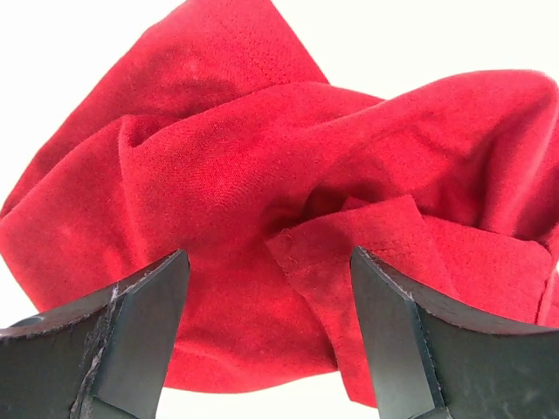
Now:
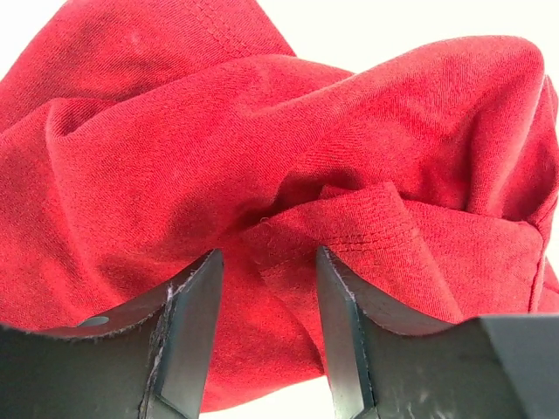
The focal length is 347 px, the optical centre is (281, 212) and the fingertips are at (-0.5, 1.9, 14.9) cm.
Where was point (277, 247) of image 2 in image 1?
[302, 250]
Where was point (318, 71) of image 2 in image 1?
[347, 97]
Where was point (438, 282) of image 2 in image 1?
[449, 290]
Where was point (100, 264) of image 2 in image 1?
[153, 255]
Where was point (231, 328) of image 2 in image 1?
[257, 321]
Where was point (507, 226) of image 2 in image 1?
[517, 244]
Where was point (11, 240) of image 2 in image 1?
[81, 230]
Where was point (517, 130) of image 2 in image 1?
[530, 156]
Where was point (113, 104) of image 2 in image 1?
[173, 121]
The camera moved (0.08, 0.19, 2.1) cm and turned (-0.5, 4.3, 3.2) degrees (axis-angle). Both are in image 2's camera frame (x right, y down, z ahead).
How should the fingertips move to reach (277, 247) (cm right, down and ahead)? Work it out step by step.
Same point in image 1: (302, 250)
Lens distortion: small
Corrected for the turn = (302, 250) rotated by (0.5, -4.3, -3.2) degrees = (278, 246)
Disparity in x = 278 - 277 = 1 px, too small to triangulate
Depth by eye ≈ 14.6 cm
Right of the camera = (x - centre x) · depth / focal length = (277 - 281) · 14.6 / 347 = -0.2 cm
Down from the camera = (y - centre y) · depth / focal length = (247 - 212) · 14.6 / 347 = 1.5 cm
Offset = (right, down, depth) - fingertips = (-0.2, 1.5, 14.6) - (-0.5, 1.9, 14.9) = (0.3, -0.4, -0.3) cm
Between the fingers? yes
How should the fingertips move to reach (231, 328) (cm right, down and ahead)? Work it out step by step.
Same point in image 1: (257, 321)
Lens distortion: small
Corrected for the turn = (257, 321) rotated by (0.5, -4.3, -3.2) degrees = (237, 320)
Disparity in y = 320 - 328 = -8 px, too small to triangulate
Depth by eye ≈ 17.4 cm
Right of the camera = (x - centre x) · depth / focal length = (231 - 281) · 17.4 / 347 = -2.5 cm
Down from the camera = (y - centre y) · depth / focal length = (328 - 212) · 17.4 / 347 = 5.8 cm
Offset = (right, down, depth) - fingertips = (-2.5, 5.8, 17.4) - (-0.5, 1.9, 14.9) = (-2.0, 3.9, 2.5) cm
Between the fingers? no
